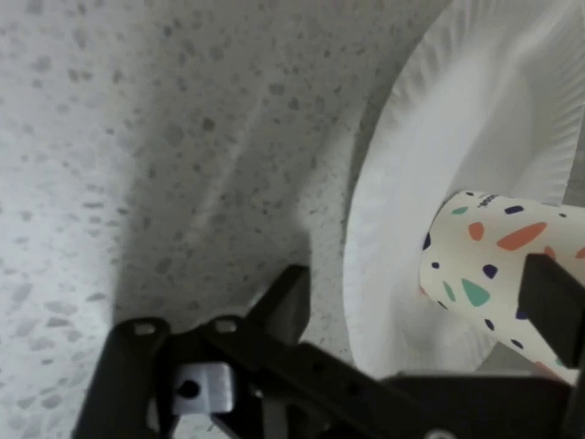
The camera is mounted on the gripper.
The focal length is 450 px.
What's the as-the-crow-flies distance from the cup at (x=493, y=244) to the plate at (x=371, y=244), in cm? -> 5.2
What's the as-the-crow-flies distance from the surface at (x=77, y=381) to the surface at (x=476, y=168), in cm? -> 19.7
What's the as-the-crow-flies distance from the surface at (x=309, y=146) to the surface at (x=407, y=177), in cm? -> 6.0
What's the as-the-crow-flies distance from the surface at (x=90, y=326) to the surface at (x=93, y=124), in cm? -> 4.7
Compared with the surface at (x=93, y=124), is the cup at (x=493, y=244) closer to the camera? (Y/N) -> N
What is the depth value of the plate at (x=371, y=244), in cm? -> 17.5
